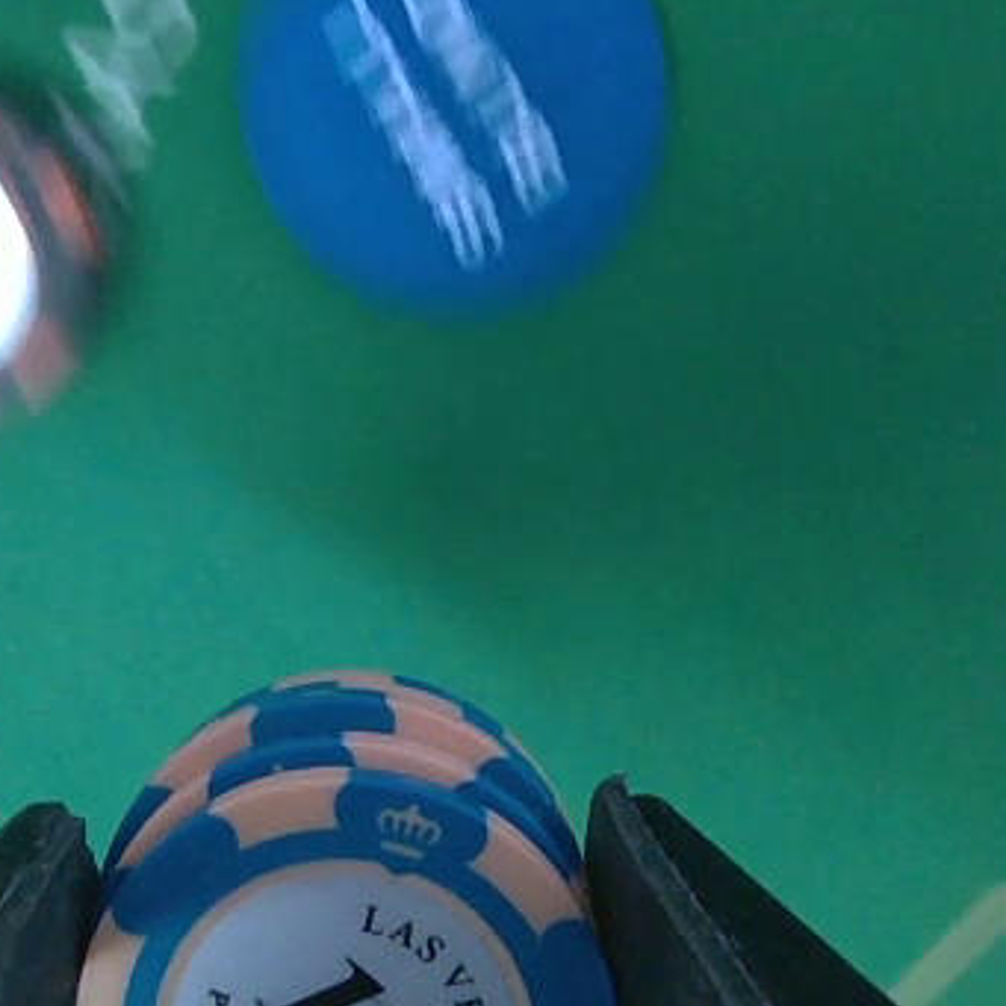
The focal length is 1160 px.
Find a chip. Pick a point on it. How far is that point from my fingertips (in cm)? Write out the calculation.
Where the fingertips would meet: at (343, 864), depth ≈ 9.6 cm
Chip: at (343, 972), depth ≈ 8.2 cm
Forward = object depth − fingertip depth = 8.2 − 9.6 = -1.4 cm
Right of the fingertips ≈ 0.0 cm
Down from the fingertips ≈ 0.3 cm
Total distance = √(forward² + right² + down²) = √((-1.4)² + 0.0² + 0.3²) = 1.4 cm
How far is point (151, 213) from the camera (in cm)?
14.1
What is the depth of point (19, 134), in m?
0.132
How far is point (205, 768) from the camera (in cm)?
9.0
